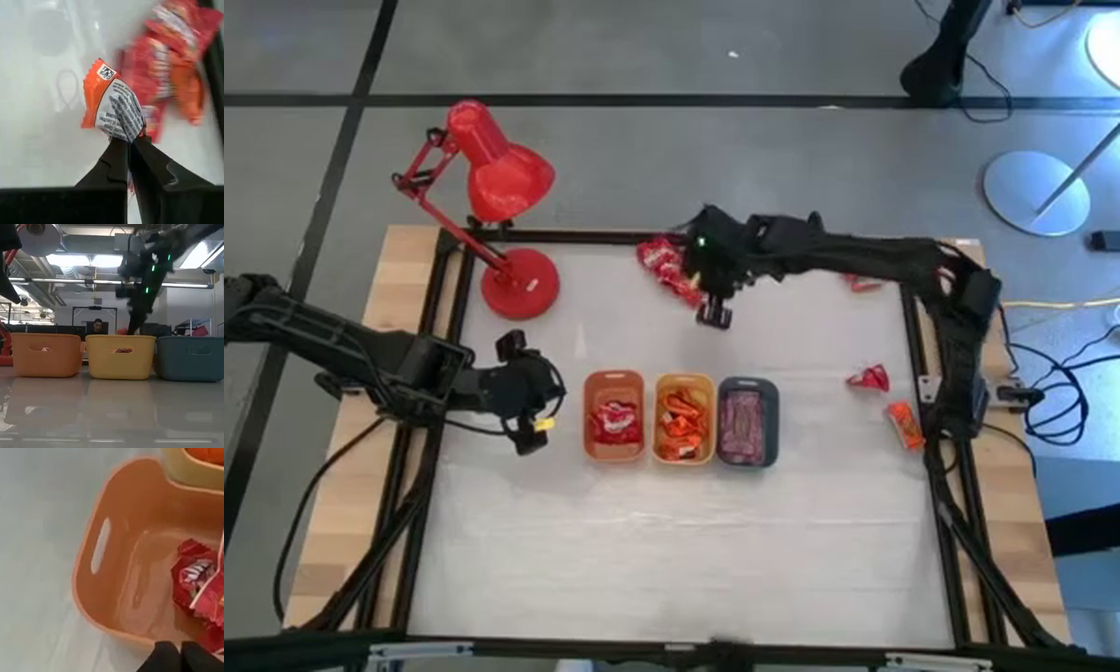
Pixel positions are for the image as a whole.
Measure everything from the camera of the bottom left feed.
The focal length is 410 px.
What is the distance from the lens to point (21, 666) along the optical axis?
243 millimetres

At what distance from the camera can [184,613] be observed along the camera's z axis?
0.720ft

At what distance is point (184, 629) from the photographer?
0.773 feet

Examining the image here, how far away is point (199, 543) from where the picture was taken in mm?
252

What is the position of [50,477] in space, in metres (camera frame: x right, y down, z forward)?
(-0.045, -0.060, 0.307)

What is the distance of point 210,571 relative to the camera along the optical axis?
0.216 metres

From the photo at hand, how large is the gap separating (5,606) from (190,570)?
0.120 metres

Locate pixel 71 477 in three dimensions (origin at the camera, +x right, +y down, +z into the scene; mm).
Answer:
(-29, -59, 304)

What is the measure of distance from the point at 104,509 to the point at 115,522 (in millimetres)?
14

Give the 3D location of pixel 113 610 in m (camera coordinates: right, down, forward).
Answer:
(0.001, 0.030, 0.241)

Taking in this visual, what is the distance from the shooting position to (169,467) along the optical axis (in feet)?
0.850

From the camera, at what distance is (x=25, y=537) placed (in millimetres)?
285

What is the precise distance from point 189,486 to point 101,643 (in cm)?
11.0

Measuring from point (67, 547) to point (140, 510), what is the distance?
0.191ft

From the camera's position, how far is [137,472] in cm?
23.0

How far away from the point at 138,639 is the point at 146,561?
8.5 cm

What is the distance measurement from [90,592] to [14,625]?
7.1cm

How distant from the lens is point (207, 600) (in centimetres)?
20.3
